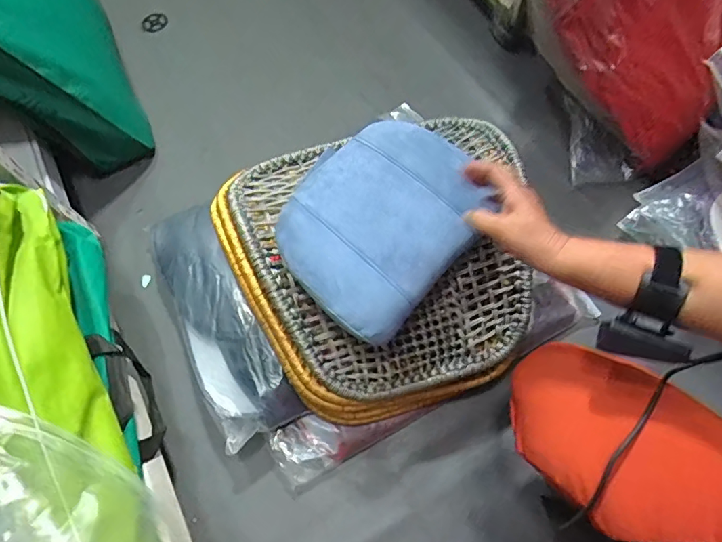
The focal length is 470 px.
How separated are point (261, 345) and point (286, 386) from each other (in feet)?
0.24

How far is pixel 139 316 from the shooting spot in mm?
861

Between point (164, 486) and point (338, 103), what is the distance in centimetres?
81.9

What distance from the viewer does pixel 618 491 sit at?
45.1 cm

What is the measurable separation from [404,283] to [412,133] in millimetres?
205

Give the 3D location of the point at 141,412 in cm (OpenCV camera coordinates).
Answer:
(-31.7, 20.5, 68.6)

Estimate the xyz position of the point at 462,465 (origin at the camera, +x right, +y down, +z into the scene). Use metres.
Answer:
(0.152, 0.292, 0.712)

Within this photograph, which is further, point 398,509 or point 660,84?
point 660,84

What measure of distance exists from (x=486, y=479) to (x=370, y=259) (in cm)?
39.0

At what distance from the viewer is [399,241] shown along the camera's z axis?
0.57m

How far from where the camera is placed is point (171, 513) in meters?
0.61

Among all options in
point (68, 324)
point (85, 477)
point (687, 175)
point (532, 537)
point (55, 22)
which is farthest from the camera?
point (55, 22)

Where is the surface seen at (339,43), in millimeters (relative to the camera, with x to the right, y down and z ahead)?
(-48, -506, 1055)

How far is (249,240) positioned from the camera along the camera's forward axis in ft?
2.07

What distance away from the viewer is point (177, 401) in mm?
794

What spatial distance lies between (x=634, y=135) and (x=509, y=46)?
0.33 metres

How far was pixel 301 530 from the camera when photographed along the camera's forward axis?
0.70m

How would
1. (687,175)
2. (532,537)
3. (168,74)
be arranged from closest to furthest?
1. (532,537)
2. (687,175)
3. (168,74)

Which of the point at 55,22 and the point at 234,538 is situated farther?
the point at 55,22

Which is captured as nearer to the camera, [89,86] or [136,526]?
[136,526]

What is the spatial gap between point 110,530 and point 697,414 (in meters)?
0.60

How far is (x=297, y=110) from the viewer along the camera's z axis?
1112 millimetres

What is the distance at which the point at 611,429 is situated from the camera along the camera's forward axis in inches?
18.29
